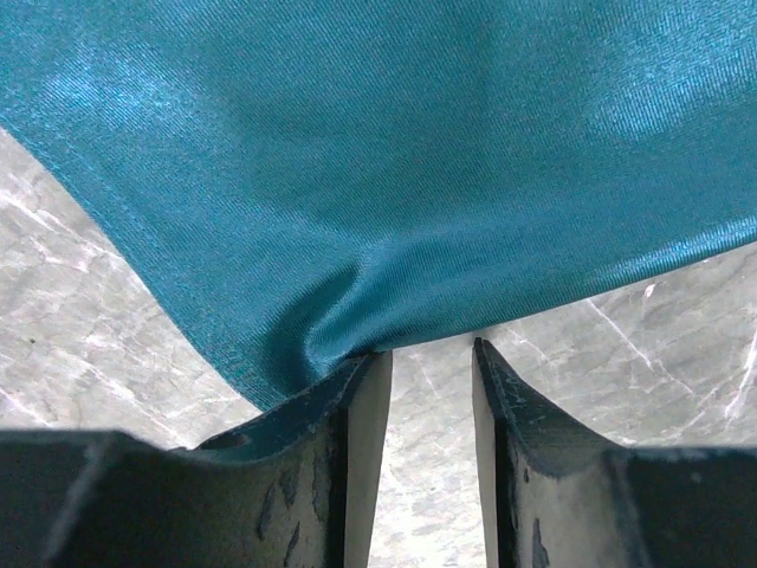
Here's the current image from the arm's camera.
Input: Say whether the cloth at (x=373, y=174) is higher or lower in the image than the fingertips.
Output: The cloth at (x=373, y=174) is higher in the image.
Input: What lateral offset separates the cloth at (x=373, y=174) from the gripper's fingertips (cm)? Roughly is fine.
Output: 1 cm left or so.
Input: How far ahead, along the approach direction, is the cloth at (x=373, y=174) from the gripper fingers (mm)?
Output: Approximately 8 mm.
